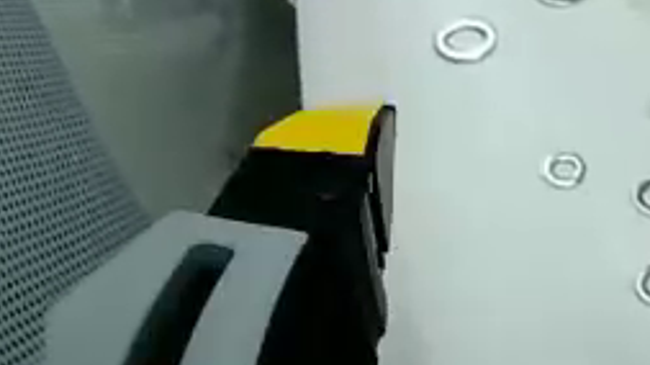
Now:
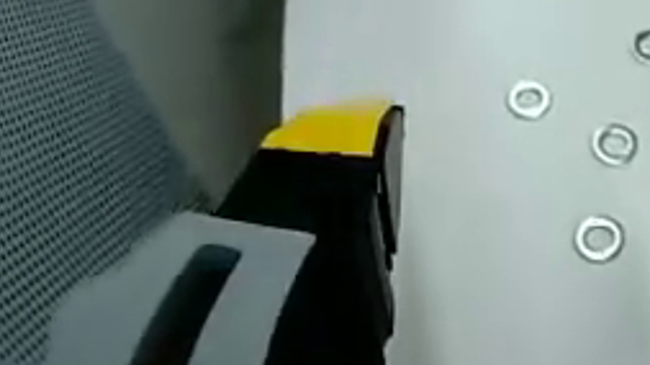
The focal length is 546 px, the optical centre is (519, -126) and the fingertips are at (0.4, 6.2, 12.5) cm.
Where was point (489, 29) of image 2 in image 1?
[509, 111]
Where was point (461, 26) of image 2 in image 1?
[481, 111]
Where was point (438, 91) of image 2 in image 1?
[470, 172]
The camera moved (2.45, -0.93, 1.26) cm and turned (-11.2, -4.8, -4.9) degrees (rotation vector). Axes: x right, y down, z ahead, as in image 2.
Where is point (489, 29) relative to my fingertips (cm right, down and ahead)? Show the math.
In image 1: (509, 111)
Lens distortion: noticeable, but triangulation still works here
Corrected for the turn = (509, 111) rotated by (11.2, 4.8, 4.9) degrees = (539, -7)
Disparity in x = 539 - 489 = 50 px
Pixels from centre = 539 - 519 = 20 px
Depth = (focal length · move right - pixels from centre · move ahead) / disparity = (546 · 2.45 - 20 · 1.26) / 50 = (1337.7 - 25.2) / 50 = 1312.5 / 50 = 26.2 cm
Right of the camera ≈ -1.5 cm
Down from the camera ≈ 7.7 cm
From the fingertips = (right, down, depth) - fingertips = (-1.5, 7.7, 26.2) - (0.4, 6.2, 12.5) = (-1.9, 1.5, 13.7) cm
Would closing now pinch that exact spot? no
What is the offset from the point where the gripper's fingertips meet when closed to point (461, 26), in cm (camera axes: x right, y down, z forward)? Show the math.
In image 1: (481, 111)
Lens distortion: noticeable, but triangulation still works here
Corrected for the turn = (481, 111) rotated by (11.2, 4.8, 4.9) degrees = (513, -10)
Disparity in x = 513 - 461 = 52 px
Pixels from centre = 513 - 519 = -6 px
Depth = (focal length · move right - pixels from centre · move ahead) / disparity = (546 · 2.45 - (-6) · 1.26) / 52 = (1337.7 - (-7.56)) / 52 = 1345.26 / 52 = 25.9 cm
Right of the camera ≈ -2.9 cm
Down from the camera ≈ 7.5 cm
From the fingertips = (right, down, depth) - fingertips = (-2.9, 7.5, 25.9) - (0.4, 6.2, 12.5) = (-3.3, 1.3, 13.4) cm
Would closing now pinch that exact spot? no
